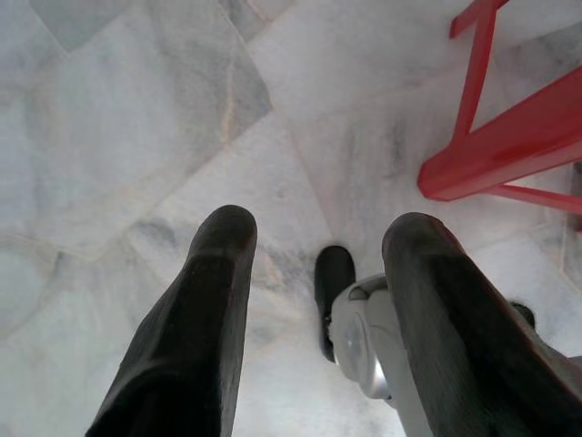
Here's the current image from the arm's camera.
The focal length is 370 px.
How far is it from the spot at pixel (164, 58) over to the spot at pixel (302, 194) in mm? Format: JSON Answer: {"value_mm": 365}
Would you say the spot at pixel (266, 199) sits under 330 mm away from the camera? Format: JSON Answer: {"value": false}
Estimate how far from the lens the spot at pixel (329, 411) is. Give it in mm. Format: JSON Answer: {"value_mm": 648}
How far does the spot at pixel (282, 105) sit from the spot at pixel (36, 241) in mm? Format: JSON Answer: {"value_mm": 528}
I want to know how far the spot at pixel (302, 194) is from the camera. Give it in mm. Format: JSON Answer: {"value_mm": 664}
